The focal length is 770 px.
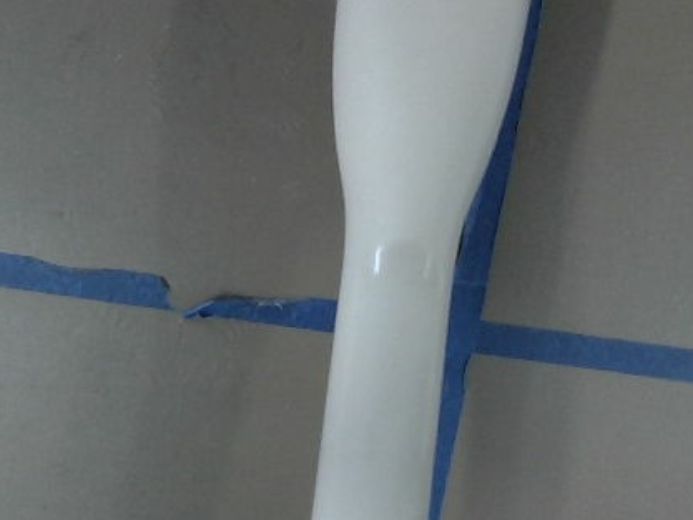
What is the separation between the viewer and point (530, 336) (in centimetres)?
22.2

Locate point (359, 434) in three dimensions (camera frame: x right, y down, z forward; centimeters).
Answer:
(0.3, 3.5, 15.5)

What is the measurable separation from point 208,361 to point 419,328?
0.271 ft

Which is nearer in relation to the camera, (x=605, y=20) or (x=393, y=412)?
(x=393, y=412)

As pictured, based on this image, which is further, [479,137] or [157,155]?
[157,155]

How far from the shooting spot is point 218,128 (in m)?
0.207

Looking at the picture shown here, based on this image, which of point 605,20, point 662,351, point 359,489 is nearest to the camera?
point 359,489

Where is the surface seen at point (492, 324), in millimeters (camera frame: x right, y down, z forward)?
(41, 18, 221)

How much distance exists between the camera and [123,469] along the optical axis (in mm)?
227

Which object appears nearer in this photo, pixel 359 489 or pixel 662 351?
pixel 359 489

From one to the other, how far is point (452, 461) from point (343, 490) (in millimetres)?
85

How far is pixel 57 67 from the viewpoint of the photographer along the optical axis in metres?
0.202

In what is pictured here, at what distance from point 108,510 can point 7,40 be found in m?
0.138

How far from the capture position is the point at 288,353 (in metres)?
0.221

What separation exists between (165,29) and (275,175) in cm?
4.7

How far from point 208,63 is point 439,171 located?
0.256ft

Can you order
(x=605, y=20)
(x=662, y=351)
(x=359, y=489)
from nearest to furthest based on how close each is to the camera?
(x=359, y=489) < (x=605, y=20) < (x=662, y=351)

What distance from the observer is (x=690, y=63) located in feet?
0.682

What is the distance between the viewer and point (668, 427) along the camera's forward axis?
0.230m

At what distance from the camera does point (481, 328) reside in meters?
0.221

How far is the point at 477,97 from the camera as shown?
6.26 inches

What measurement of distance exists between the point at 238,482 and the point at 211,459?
0.011 metres

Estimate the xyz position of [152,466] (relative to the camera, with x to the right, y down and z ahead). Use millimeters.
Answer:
(-58, 62, 227)
